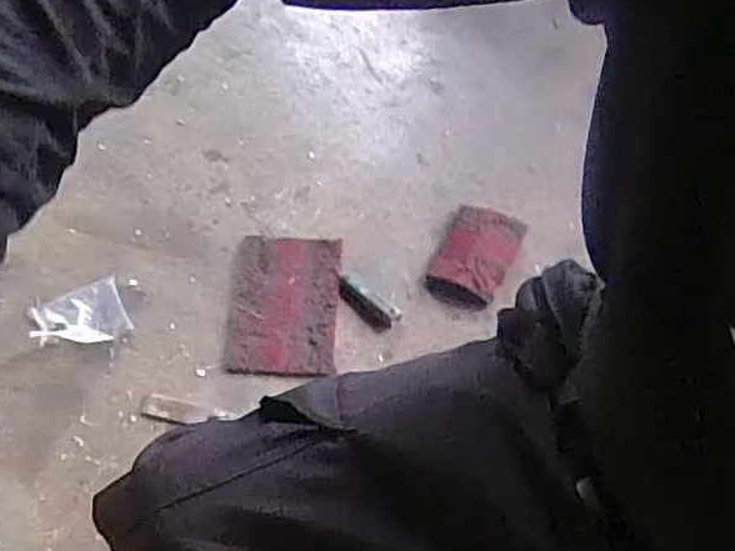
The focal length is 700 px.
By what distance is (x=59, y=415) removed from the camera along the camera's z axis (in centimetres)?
94.1

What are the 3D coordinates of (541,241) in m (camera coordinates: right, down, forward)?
(0.252, -0.049, 1.011)

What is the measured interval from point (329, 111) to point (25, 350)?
57.1 centimetres

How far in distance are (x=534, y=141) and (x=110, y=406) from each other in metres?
0.73

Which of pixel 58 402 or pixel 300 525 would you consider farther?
pixel 58 402

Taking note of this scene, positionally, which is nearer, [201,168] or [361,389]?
[361,389]

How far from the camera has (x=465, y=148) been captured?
3.609 feet

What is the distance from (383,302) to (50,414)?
0.47m

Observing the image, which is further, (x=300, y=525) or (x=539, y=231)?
(x=539, y=231)

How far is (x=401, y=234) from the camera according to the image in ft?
3.45

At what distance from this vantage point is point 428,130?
3.623 feet

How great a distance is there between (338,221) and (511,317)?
0.54 meters

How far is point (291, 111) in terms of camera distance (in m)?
1.13

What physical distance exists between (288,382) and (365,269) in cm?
20.2

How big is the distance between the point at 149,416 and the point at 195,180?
0.37 meters

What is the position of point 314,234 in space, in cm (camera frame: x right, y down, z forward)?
(-8.0, -6.2, 105.7)

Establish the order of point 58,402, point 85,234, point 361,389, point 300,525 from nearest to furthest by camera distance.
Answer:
1. point 300,525
2. point 361,389
3. point 58,402
4. point 85,234

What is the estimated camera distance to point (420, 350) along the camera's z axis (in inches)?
38.73

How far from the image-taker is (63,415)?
940mm

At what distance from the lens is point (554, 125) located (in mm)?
1091

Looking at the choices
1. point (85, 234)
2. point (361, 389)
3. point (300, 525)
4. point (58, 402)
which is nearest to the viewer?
point (300, 525)

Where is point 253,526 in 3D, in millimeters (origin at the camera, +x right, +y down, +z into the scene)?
(-76, 167, 466)

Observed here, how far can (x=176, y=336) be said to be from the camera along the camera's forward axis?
39.19 inches
